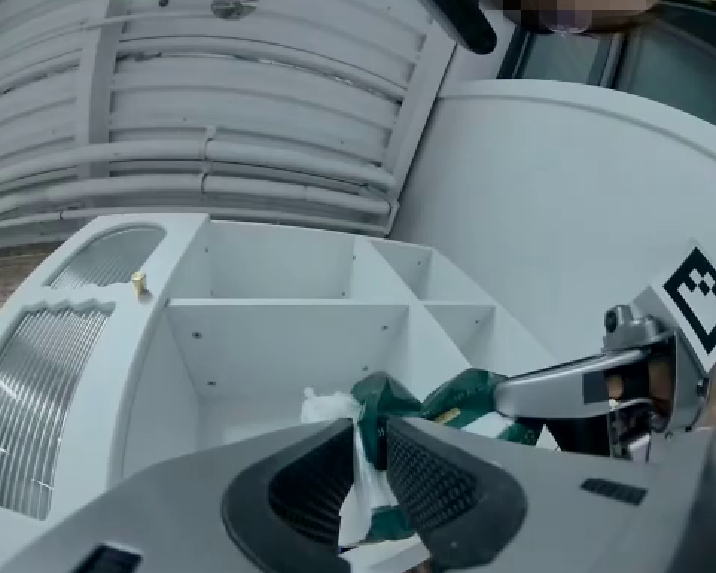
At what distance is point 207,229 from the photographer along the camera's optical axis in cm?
47.2

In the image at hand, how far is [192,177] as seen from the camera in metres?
0.841

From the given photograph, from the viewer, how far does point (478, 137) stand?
929mm

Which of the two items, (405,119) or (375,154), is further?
(375,154)

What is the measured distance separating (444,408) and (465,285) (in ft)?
1.797

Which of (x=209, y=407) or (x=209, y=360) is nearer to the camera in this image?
(x=209, y=360)

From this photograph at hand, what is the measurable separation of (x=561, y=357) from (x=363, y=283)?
0.727 metres

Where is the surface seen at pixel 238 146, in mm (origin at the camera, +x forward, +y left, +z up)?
(853, 514, 613)

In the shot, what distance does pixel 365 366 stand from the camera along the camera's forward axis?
0.465 meters

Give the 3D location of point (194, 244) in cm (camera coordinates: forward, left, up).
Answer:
(37.4, 30.5, 8.4)

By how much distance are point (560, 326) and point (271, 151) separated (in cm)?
134.0

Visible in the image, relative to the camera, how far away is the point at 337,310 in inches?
13.63

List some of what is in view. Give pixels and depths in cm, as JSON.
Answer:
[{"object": "pack", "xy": [453, 399], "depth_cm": 14.1}]

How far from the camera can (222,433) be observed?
31.8 cm

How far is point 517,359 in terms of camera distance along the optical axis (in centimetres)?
44.6

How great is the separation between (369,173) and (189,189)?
84.8 cm

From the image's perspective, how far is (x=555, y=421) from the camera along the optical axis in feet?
0.313
